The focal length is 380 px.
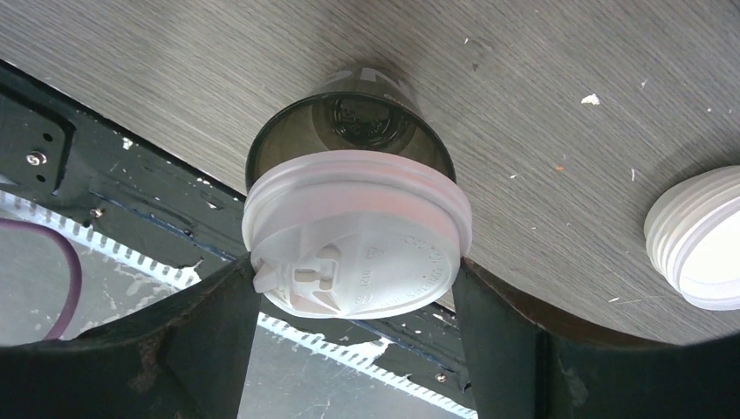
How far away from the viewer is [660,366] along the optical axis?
4.7 cm

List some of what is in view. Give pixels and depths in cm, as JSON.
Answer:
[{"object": "loose white sip lid", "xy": [358, 231], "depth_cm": 11.5}, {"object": "lidless black cup", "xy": [349, 131], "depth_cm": 14.3}]

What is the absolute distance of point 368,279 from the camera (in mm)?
130

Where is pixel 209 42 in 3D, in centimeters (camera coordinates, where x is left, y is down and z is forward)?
(9.0, -10.0, 21.7)

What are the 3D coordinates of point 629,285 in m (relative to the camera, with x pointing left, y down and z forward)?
(-0.216, 0.058, 0.305)

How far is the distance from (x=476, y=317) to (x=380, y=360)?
29.6 centimetres

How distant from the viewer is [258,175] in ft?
0.491

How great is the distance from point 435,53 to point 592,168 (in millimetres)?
130

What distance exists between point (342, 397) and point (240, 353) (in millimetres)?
363

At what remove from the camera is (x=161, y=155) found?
0.266 m

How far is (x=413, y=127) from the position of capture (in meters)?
0.145

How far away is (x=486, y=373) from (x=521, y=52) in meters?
0.176

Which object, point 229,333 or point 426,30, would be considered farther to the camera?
point 426,30

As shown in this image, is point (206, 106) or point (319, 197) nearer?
point (319, 197)

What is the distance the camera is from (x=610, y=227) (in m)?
0.272

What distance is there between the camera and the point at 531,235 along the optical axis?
0.925 ft

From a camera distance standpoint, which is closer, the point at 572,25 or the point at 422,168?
the point at 422,168

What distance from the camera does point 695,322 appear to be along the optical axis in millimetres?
325
